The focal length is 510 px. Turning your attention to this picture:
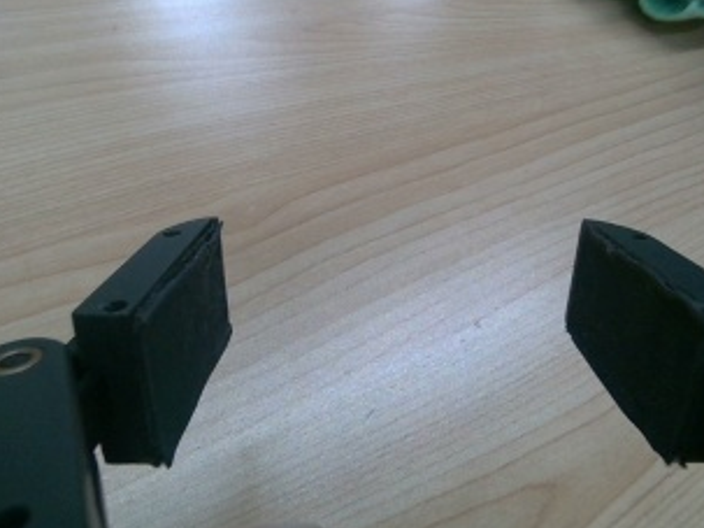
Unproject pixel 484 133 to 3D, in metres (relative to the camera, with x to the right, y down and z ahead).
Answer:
(0.062, -0.061, 0.233)

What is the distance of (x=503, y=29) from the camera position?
28.8 centimetres

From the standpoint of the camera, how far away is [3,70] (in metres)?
0.220

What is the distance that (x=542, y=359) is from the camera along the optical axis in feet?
0.556

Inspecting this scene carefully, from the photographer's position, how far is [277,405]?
0.497 feet

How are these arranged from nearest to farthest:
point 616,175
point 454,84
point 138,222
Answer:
point 138,222
point 616,175
point 454,84

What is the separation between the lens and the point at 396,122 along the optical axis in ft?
0.756

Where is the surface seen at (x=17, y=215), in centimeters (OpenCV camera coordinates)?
(-11.7, -1.7, 17.9)

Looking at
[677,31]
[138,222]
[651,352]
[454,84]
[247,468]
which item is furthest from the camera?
[677,31]

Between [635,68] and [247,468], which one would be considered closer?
[247,468]

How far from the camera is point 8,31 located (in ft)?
0.771

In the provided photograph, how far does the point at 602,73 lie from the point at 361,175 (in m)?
0.167

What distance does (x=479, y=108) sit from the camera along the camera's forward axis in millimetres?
243

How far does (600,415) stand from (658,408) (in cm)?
9.0

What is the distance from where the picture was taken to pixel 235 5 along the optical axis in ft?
0.881

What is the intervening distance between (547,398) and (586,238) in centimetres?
8.2

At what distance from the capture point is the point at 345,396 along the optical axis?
15.5cm

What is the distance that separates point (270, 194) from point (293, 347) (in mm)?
66

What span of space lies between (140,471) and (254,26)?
21.6cm

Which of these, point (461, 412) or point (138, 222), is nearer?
point (461, 412)

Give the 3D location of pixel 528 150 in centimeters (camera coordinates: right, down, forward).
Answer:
(8.2, -5.3, 23.0)
